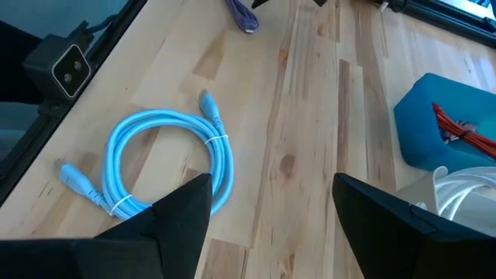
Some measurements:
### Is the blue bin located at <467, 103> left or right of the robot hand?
right

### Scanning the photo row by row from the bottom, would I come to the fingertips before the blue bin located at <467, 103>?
yes

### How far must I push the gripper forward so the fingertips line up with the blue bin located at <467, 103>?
0.281 m

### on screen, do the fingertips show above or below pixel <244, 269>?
above

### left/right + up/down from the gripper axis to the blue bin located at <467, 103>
right by 0.318 m, then down by 0.026 m

